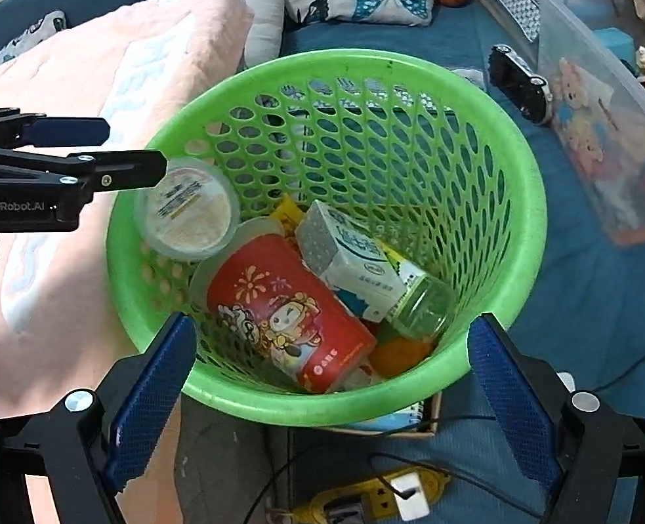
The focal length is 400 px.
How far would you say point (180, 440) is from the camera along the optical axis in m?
0.28

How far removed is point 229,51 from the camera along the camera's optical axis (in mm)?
417

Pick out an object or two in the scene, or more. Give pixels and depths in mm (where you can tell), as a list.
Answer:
- clear bottle [416,304]
- round clear-lidded food tub [187,217]
- red printed cup [289,319]: 247 mm
- white carton [351,256]: 312 mm
- green perforated basket [518,187]: 210 mm

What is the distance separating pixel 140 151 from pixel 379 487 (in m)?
0.39

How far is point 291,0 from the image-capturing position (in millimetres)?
915

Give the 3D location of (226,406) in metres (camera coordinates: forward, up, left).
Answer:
(0.172, -0.066, 0.043)

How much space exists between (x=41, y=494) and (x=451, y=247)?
0.36 metres

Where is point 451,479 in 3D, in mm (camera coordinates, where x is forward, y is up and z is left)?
(388, -246, -139)

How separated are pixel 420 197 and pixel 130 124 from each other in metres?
0.27

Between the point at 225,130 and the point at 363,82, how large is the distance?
118mm

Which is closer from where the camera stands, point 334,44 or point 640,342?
point 640,342

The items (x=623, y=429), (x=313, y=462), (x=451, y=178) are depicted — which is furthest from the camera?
(x=313, y=462)

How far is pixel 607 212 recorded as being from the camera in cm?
47.6

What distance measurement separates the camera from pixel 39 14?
1036mm

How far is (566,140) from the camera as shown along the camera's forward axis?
1.821ft

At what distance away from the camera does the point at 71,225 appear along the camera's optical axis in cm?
13.0

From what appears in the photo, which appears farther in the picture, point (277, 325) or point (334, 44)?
point (334, 44)

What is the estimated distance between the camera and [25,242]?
0.26m
